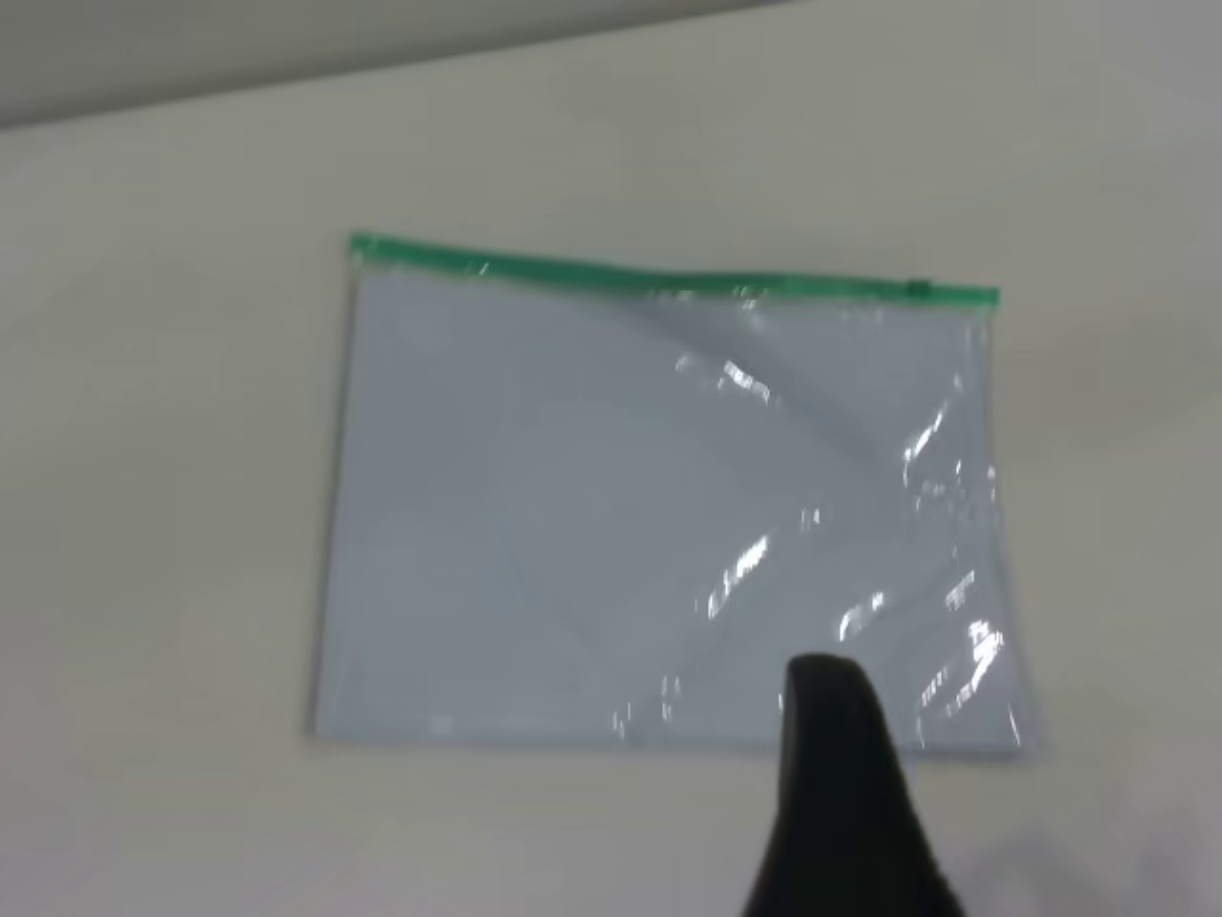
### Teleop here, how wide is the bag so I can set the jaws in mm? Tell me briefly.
Edge to edge, the bag spans 295mm.

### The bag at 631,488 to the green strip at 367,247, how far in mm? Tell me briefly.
A string stretched from the bag at 631,488 to the green strip at 367,247 would measure 171mm.

